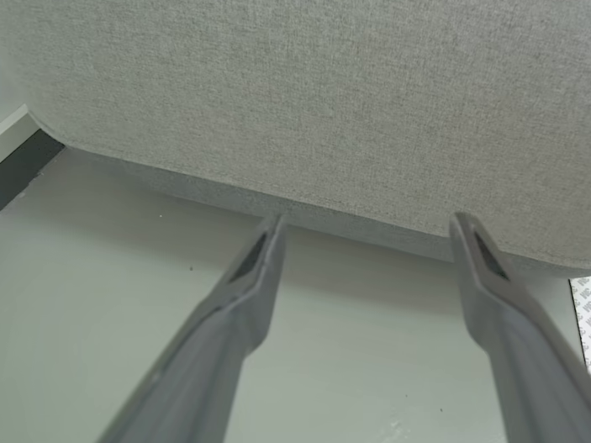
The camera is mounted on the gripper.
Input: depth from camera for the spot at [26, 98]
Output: 340 millimeters
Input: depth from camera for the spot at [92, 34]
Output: 276 millimeters
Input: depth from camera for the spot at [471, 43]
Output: 198 millimeters
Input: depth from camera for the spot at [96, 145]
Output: 343 millimeters
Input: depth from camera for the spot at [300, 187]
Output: 300 millimeters
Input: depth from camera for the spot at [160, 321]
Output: 366 millimeters
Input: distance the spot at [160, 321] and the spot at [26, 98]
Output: 202 millimeters
